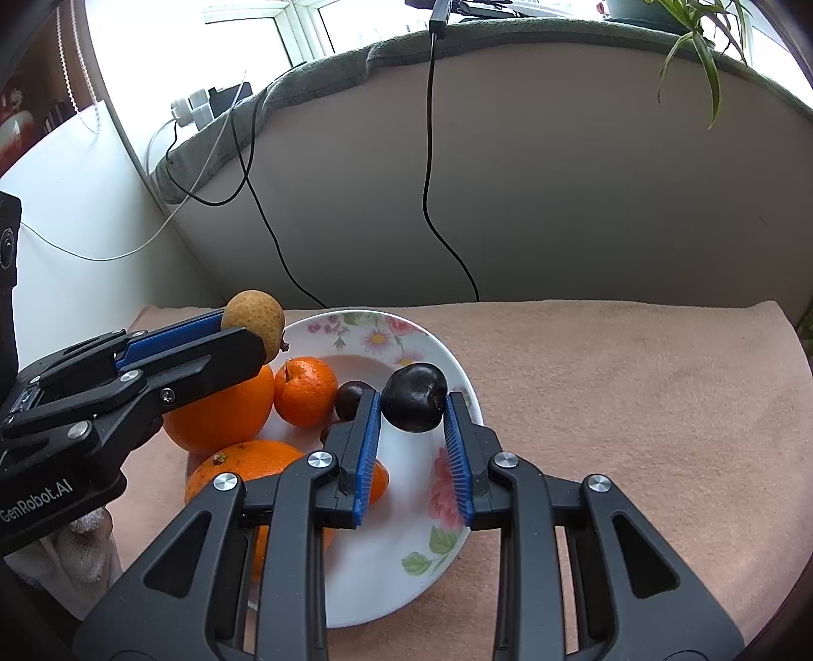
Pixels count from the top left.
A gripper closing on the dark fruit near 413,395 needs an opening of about 2.4 cm.
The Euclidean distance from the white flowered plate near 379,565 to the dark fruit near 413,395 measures 7.8 cm.
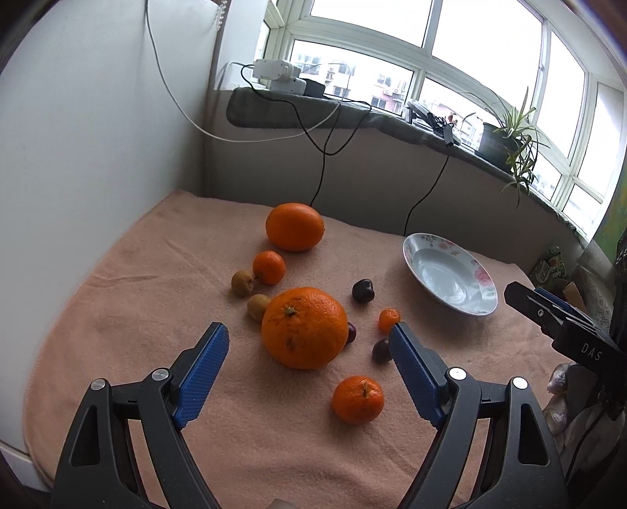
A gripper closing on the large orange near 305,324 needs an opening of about 7.0 cm.
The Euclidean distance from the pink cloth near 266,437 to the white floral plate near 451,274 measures 35.5 cm.
